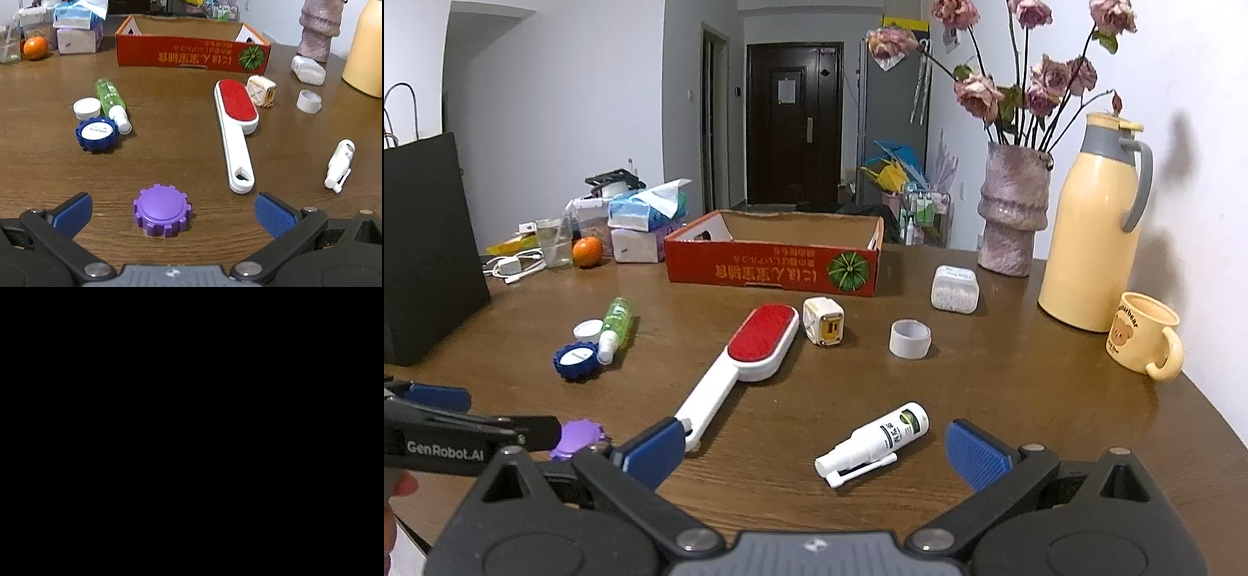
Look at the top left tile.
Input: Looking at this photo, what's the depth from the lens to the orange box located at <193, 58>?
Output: about 0.511 m
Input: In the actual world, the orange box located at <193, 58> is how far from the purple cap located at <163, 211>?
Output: about 0.367 m
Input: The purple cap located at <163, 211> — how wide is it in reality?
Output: about 0.053 m
